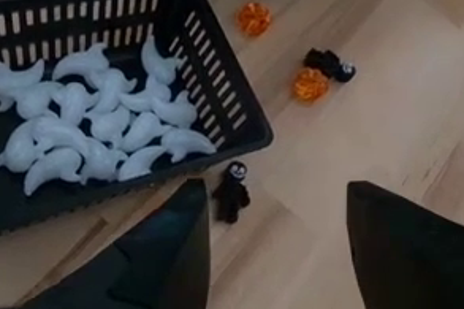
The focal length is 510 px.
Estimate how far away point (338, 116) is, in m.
0.35
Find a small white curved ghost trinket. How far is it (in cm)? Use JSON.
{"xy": [56, 167], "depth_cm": 25.9}
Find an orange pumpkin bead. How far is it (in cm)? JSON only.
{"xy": [254, 13], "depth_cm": 35.8}
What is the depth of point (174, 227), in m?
0.08
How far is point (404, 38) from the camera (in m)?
0.41
